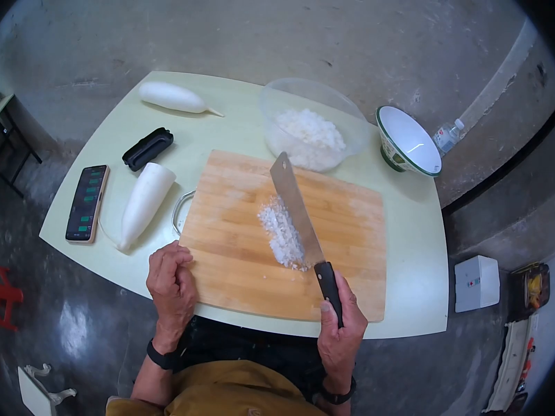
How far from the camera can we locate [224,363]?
13.27 inches

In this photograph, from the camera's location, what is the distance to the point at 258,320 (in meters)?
0.294

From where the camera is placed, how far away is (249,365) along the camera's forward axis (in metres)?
0.342

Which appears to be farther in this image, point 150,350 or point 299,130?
point 299,130

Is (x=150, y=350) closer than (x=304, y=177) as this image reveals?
Yes

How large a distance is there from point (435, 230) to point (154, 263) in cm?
64.4

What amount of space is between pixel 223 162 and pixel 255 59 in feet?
1.062

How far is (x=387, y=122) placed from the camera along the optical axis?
534 mm

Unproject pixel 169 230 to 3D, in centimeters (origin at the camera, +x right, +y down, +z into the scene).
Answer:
(-17.9, 3.8, 32.1)

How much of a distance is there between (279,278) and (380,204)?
27.3 cm

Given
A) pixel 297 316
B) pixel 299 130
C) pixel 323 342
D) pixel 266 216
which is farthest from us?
pixel 299 130

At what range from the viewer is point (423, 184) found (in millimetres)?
534

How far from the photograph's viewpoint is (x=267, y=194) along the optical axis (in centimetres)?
37.7

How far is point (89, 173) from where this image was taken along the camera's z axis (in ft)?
1.020

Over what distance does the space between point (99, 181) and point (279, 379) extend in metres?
0.542

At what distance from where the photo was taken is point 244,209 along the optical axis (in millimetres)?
353

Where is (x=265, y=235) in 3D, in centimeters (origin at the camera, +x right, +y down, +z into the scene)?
(-1.9, 4.3, 34.1)

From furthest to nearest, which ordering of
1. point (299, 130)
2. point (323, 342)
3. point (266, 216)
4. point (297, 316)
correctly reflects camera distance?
point (299, 130), point (266, 216), point (297, 316), point (323, 342)

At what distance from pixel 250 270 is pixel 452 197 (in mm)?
913

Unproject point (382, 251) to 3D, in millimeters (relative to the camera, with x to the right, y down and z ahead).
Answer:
(208, 86, 381)

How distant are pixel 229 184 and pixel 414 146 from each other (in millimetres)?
542

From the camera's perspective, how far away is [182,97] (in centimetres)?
41.8
